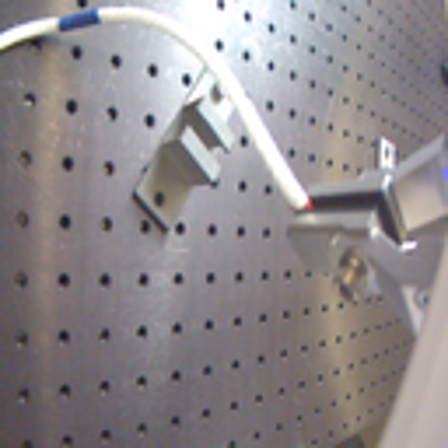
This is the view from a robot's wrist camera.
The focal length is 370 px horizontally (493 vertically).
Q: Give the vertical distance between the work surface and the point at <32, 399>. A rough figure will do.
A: Approx. 0 millimeters.
